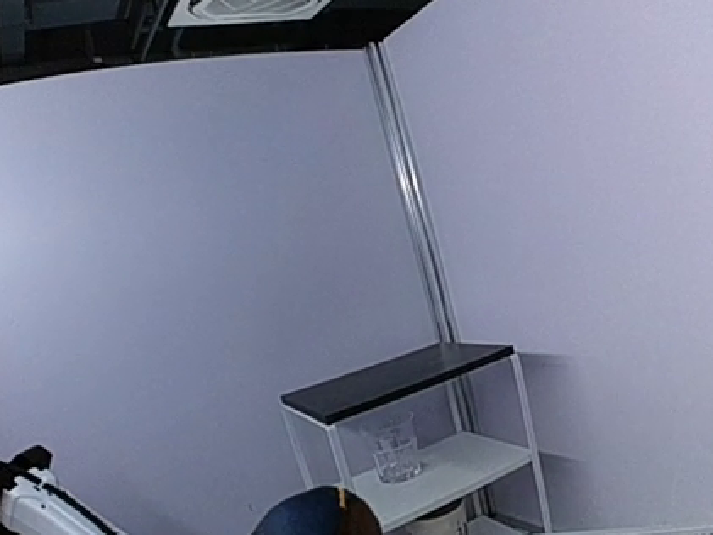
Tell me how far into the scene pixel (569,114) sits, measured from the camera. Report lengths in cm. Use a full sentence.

The depth of pixel (569,114) is 73.4 centimetres.

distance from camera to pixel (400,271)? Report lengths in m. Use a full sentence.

The distance from the camera to pixel (400,271) is 1.040 metres.

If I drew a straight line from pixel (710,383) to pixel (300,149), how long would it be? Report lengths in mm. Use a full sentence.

In the real scene, pixel (710,383) and pixel (300,149) are separated by 722 millimetres, point to point.

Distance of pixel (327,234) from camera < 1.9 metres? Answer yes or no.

Yes.

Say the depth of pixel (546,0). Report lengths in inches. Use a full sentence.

Pixel (546,0) has a depth from the camera of 28.0 inches.

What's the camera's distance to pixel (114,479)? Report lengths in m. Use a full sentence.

From where the picture was taken, pixel (114,479) is about 0.755 metres away.

